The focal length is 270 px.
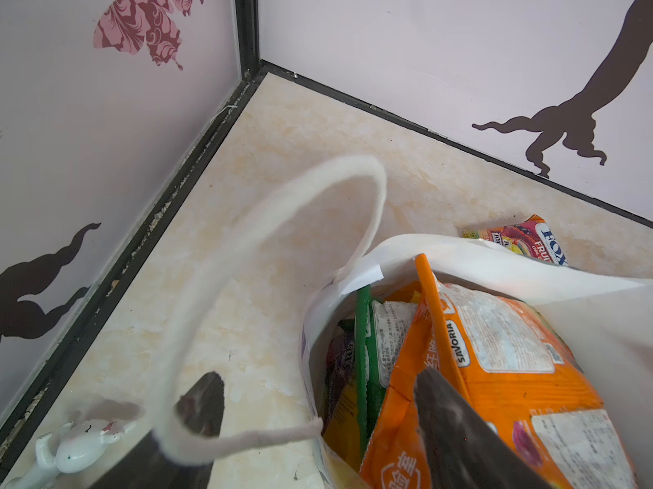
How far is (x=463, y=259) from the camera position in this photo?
18.5 cm

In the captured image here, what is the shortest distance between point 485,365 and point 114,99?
41.9cm

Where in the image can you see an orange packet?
(516,359)

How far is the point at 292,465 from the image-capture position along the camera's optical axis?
303mm

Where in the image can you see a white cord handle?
(218, 272)

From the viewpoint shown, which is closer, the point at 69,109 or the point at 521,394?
the point at 521,394

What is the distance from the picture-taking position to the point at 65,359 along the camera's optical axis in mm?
329

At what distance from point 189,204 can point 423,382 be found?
0.387 m

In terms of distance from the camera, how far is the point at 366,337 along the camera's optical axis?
18.7cm

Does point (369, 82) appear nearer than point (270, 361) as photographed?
No

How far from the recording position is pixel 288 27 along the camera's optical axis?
483mm

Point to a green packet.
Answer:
(363, 339)

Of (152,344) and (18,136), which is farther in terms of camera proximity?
(152,344)

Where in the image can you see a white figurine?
(78,445)

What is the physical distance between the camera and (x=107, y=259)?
38.0cm

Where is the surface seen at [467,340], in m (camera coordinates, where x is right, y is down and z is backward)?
(0.075, 0.048, -0.151)

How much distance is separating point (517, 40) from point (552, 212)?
28.8 cm

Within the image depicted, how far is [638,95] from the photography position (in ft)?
1.432

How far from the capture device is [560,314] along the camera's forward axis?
219 millimetres

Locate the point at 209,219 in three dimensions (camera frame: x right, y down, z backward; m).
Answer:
(-0.168, -0.034, -0.386)

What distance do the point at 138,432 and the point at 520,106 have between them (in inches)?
28.10
